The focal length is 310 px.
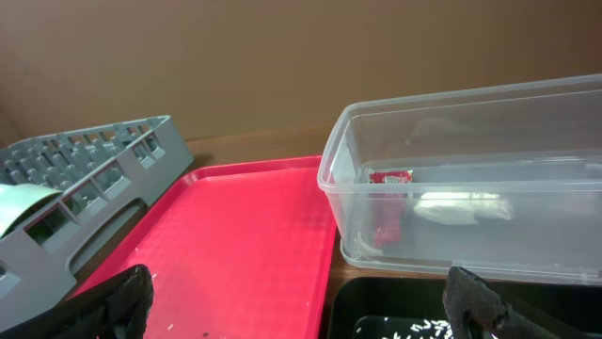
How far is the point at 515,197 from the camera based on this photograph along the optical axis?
20.8 cm

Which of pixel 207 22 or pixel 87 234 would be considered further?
pixel 207 22

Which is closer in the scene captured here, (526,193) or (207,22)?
(526,193)

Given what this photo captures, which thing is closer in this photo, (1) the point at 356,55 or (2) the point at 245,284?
(2) the point at 245,284

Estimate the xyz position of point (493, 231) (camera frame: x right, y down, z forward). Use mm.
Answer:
(152, 49, 235)

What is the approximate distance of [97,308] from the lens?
7.0 cm

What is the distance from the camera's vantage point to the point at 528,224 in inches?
8.71

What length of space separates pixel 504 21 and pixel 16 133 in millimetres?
1182

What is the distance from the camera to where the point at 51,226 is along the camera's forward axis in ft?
1.239

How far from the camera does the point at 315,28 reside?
0.531 metres

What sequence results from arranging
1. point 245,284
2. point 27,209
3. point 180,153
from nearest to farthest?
point 245,284 < point 27,209 < point 180,153

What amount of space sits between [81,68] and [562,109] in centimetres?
87.6

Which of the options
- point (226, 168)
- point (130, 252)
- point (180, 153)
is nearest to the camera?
point (130, 252)

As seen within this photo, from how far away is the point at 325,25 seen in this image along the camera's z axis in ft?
1.721

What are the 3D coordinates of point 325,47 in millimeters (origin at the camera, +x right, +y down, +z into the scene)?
(50, -216, 544)

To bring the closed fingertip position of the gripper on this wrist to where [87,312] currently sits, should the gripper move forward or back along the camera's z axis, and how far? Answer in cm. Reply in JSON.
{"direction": "back", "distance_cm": 2.8}

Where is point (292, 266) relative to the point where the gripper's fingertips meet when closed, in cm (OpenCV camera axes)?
(-0.6, 6.9, 22.9)

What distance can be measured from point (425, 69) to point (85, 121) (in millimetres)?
809

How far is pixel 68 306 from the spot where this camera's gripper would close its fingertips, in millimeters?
58

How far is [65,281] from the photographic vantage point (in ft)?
1.254

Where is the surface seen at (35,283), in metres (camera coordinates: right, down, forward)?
(-0.307, 0.135, 0.353)

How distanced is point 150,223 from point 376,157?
344mm

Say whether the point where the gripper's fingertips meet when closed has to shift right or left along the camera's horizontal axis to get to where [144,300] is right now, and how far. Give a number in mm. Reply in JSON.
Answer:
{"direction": "left", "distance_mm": 46}

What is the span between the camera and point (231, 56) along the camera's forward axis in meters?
0.594

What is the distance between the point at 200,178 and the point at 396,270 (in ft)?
1.240

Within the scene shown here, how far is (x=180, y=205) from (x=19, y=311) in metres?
0.215

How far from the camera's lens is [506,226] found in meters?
0.229
